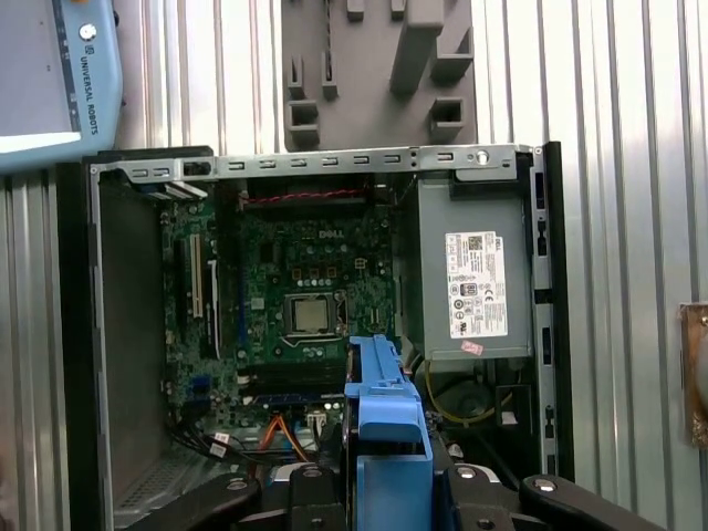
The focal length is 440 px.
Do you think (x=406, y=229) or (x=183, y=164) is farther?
(x=406, y=229)

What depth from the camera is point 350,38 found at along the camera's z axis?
1.546 feet

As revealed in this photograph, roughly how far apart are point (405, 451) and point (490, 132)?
0.43m

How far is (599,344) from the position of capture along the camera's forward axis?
0.48 metres

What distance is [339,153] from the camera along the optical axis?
0.31 m

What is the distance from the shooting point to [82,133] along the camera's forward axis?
1.447ft

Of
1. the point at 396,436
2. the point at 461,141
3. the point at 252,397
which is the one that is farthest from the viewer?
the point at 461,141

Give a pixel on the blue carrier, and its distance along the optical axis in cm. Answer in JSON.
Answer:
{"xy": [387, 444], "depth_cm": 12.7}

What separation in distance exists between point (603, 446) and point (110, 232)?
0.54m

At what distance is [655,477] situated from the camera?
0.48m

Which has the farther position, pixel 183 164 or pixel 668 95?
pixel 668 95

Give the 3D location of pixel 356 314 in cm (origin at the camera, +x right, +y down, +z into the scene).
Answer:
(0.3, 4.7, 46.2)

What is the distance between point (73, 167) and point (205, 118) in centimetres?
19.7

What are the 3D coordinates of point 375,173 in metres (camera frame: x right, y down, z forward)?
(0.015, -0.069, 0.311)

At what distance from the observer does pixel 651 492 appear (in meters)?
0.48

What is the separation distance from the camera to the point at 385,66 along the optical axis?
1.552 feet

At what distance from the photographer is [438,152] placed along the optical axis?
1.016ft
